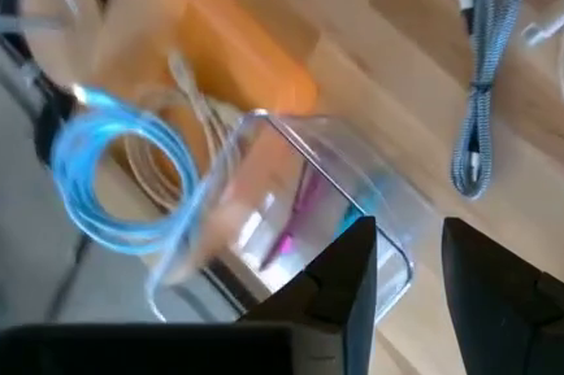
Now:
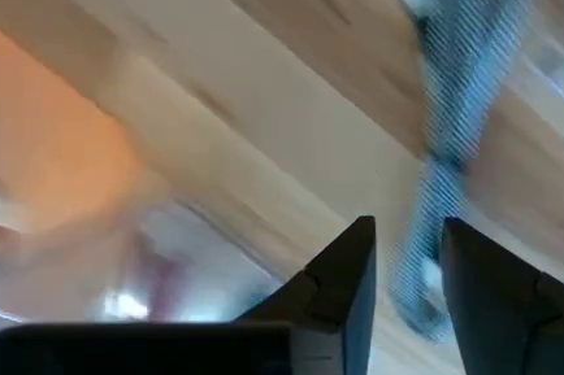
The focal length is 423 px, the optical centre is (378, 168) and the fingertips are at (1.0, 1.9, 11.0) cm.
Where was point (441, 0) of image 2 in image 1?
[480, 2]
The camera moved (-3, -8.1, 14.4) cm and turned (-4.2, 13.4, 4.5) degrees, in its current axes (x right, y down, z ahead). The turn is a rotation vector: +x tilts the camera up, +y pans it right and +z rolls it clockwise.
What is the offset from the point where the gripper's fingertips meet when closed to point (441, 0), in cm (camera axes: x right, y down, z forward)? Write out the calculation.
In image 1: (480, 2)
Lens distortion: small
With the camera's turn undone = (480, 2) rotated by (4.2, -13.4, -4.5) degrees = (366, -34)
Disparity in x = 366 - 441 = -75 px
Pixels from centre = 366 - 378 = -12 px
Depth = (focal length * move right - pixels from centre * move ahead) / disparity = (423 * (-3) - (-12) * 14.4) / (-75) = (-1269 - (-172.8)) / (-75) = -1096.2 / (-75) = 14.6 cm
Right of the camera = (x - centre x) * depth / focal length = (441 - 378) * 14.6 / 423 = 2.2 cm
Down from the camera = (y - centre y) * depth / focal length = (0 - 168) * 14.6 / 423 = -5.8 cm
Offset = (right, down, depth) - fingertips = (2.2, -5.8, 14.6) - (1.0, 1.9, 11.0) = (1.2, -7.7, 3.6) cm
Between the fingers? no
